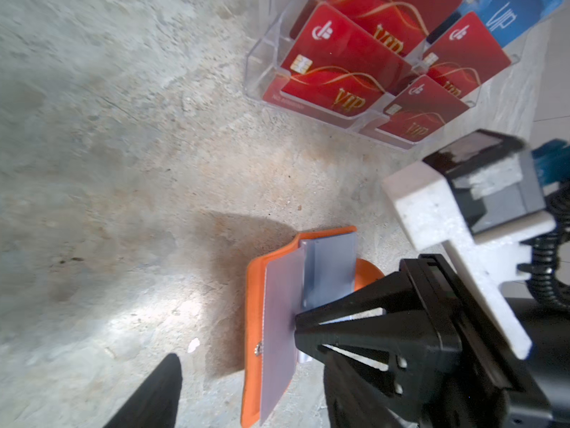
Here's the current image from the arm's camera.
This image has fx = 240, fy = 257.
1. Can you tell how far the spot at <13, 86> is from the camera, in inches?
3.3 in
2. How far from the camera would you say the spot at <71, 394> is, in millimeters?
102 mm
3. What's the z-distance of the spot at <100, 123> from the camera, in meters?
0.104 m
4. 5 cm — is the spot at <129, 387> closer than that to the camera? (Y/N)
N
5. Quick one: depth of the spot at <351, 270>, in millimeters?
232 mm
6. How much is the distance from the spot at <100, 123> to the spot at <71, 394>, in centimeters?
12.8 cm
